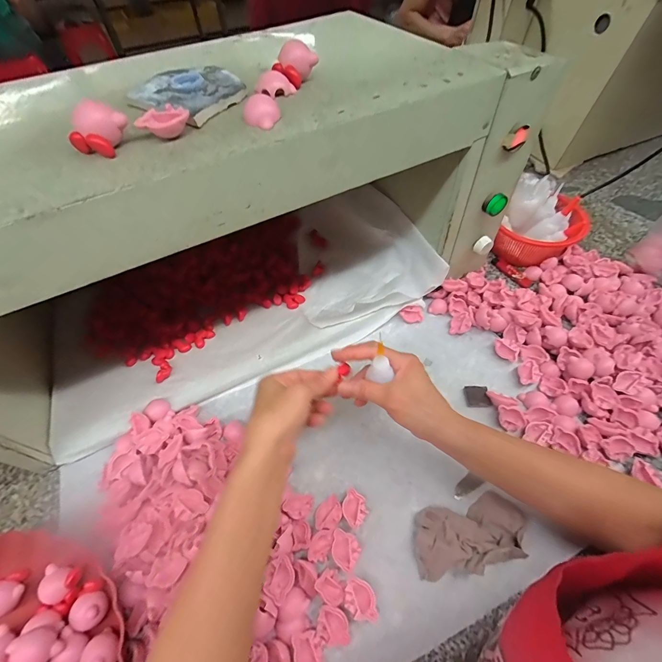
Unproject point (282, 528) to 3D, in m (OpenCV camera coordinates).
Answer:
(-0.050, 0.204, 0.346)

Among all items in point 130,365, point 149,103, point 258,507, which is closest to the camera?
point 258,507

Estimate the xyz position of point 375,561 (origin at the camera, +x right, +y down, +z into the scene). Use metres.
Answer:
(0.046, 0.234, 0.340)

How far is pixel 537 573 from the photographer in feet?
1.069

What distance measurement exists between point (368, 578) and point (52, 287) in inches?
14.95

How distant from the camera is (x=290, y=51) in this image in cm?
29.6

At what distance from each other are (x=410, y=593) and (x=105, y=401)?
414 mm

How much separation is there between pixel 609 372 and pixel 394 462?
299 mm

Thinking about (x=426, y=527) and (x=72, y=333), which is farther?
(x=72, y=333)

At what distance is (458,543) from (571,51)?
887 millimetres

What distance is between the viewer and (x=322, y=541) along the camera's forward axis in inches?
13.75

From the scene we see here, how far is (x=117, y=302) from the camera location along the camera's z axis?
49.9cm

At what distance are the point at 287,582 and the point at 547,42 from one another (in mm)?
1028

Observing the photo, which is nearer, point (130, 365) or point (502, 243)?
point (130, 365)

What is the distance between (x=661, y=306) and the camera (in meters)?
0.486

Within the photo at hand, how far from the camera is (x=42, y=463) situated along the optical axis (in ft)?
1.248

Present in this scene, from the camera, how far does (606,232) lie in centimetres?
61.7

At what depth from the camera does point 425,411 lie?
317 millimetres

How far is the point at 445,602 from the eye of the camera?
1.050 ft

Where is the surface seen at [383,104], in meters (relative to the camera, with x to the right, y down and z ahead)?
(0.045, -0.193, 0.284)

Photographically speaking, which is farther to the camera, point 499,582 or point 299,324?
point 299,324

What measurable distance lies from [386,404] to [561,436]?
0.237m

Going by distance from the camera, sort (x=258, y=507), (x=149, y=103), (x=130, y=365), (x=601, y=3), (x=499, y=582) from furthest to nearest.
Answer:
(x=601, y=3)
(x=130, y=365)
(x=499, y=582)
(x=149, y=103)
(x=258, y=507)
